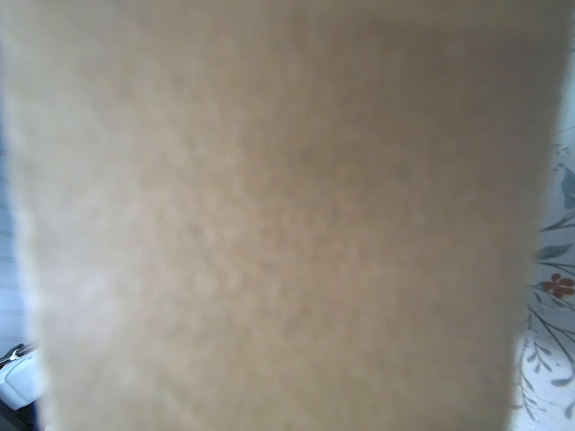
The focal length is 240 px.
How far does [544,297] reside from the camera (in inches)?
6.80

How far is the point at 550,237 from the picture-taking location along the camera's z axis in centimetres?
17.6

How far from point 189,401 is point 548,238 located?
25.0 centimetres

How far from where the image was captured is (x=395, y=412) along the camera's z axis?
0.060 metres

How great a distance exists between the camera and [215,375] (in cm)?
7.3

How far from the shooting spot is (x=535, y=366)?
0.170 metres

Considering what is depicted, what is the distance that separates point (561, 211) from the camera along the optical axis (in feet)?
0.571

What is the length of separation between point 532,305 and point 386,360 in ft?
0.601

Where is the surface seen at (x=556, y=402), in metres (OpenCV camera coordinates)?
(0.177, 0.114, 0.158)

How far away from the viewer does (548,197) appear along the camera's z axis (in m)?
0.182

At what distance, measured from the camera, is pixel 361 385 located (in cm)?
8.3

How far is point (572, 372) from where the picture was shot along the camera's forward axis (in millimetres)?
154

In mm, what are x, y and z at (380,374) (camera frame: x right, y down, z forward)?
(27, 44, 72)

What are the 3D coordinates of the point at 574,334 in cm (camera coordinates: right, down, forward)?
(18.9, 7.3, 15.7)

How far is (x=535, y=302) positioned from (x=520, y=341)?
0.030m
